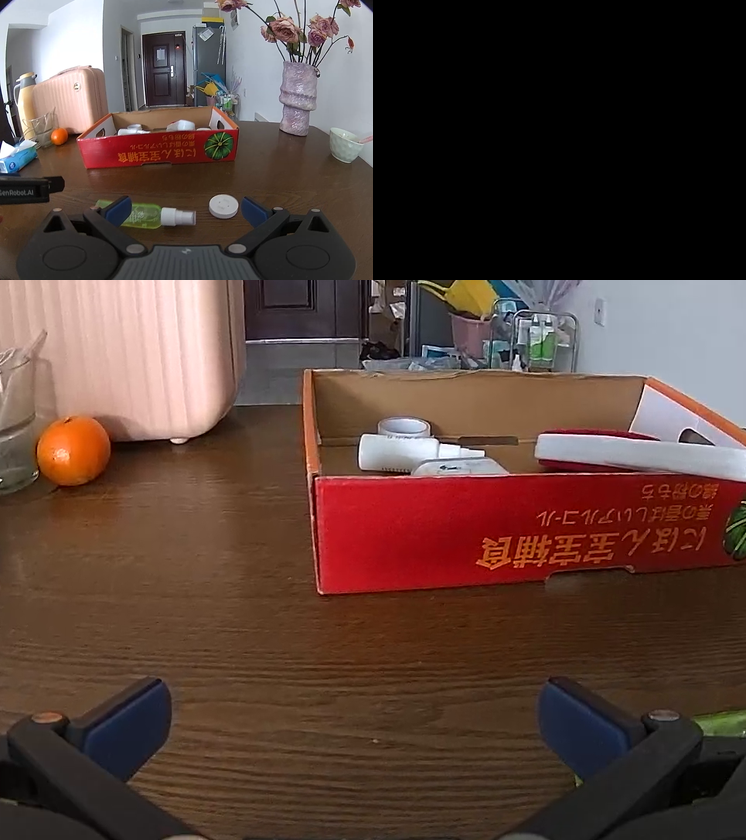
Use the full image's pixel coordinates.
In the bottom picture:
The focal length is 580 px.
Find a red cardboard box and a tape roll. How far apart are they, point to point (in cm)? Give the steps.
Red cardboard box: at (545, 536), depth ≈ 30.6 cm
Tape roll: at (404, 427), depth ≈ 47.9 cm
Offset across the image ≈ 11.2 cm
Depth offset = 47.9 − 30.6 = 17.3 cm
Straight-line distance = √(offset across the image² + depth offset²) = √(11.2² + 17.3²) = 20.6 cm
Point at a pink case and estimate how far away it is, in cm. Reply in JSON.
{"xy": [90, 312], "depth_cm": 43.4}
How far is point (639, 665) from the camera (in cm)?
26.2
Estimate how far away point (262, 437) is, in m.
0.527
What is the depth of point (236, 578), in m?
0.332
